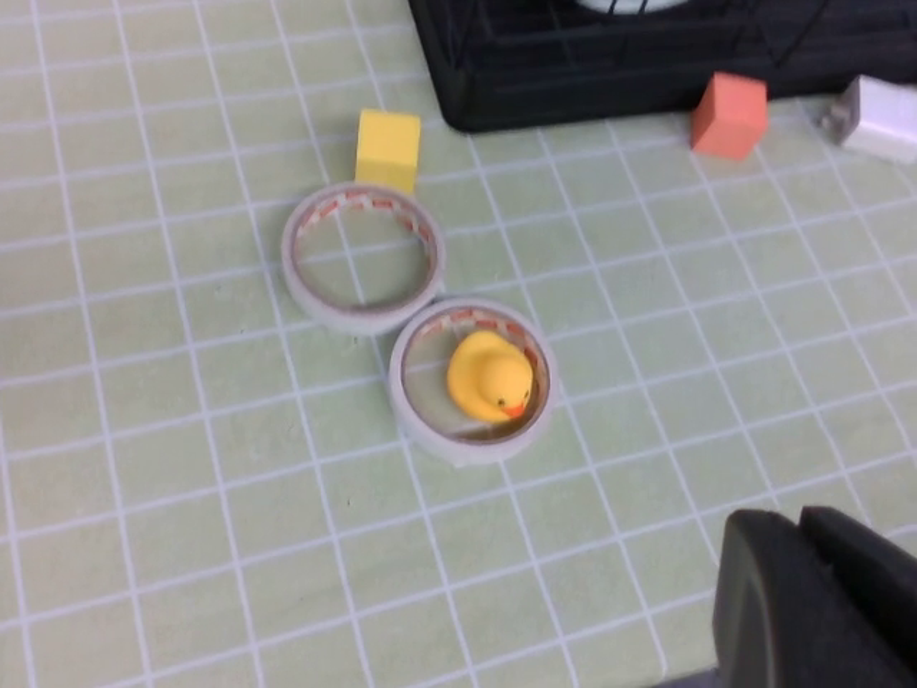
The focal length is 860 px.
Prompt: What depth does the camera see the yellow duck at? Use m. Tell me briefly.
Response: 0.456 m from the camera.

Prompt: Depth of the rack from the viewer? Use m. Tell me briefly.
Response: 0.557 m from the camera.

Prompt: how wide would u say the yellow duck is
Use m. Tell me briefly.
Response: 0.048 m wide.

